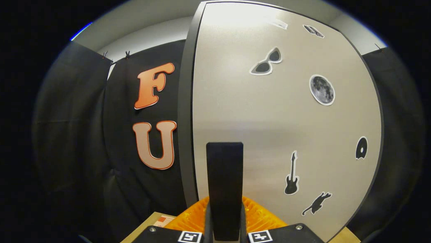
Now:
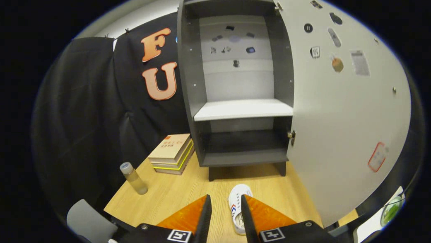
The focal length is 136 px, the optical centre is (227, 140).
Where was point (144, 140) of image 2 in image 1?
[133, 205]
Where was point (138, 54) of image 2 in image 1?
[132, 96]
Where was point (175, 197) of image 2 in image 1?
out of view
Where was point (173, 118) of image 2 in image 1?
[169, 194]
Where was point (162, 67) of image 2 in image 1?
[158, 125]
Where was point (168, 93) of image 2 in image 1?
[163, 162]
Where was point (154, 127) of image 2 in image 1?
[146, 195]
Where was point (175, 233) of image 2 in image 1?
on the gripper
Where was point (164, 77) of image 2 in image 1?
[159, 140]
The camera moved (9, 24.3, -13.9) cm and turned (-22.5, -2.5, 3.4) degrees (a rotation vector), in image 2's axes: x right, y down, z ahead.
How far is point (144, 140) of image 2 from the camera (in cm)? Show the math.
Same point in image 1: (133, 205)
Lens distortion: too large to triangulate
Depth: about 94.8 cm
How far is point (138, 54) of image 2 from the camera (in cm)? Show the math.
Same point in image 1: (132, 96)
Lens distortion: too large to triangulate
Depth: about 64.1 cm
